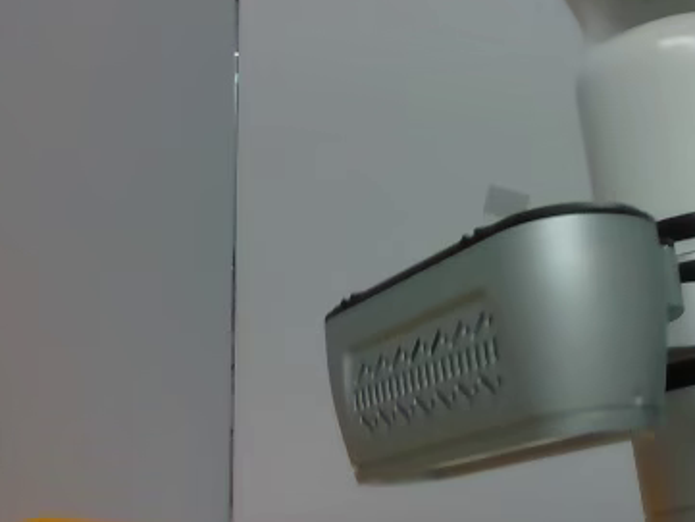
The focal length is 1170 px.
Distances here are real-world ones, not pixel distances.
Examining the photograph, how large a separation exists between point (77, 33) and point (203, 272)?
223 millimetres

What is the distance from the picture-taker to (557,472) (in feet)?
2.820

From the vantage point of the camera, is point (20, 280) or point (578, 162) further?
point (578, 162)

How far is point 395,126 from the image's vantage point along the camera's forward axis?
864mm

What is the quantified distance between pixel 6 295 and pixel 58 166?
83mm

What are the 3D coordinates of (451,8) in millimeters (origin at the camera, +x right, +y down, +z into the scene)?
(76, -184, 850)

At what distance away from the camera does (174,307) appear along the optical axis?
80.6 centimetres

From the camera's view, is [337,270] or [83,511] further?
[337,270]

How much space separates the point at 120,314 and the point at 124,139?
0.109 m

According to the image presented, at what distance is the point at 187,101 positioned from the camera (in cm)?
81.2

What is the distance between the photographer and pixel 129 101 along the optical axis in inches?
29.02

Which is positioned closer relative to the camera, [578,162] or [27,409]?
[27,409]

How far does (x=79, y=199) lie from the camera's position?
0.689 metres

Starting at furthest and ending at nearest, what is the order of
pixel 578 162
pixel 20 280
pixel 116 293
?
pixel 578 162
pixel 116 293
pixel 20 280

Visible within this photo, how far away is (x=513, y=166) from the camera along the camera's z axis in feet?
2.791

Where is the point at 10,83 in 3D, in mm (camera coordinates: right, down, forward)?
(-175, -93, 622)

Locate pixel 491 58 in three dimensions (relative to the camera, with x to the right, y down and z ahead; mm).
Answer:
(105, -147, 848)

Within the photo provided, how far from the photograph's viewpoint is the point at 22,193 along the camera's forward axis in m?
0.635

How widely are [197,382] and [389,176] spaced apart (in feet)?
0.674

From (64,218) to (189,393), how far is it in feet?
0.674

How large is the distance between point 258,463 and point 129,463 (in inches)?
6.48

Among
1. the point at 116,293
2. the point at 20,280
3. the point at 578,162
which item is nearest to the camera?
the point at 20,280

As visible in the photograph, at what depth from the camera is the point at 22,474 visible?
0.645 m
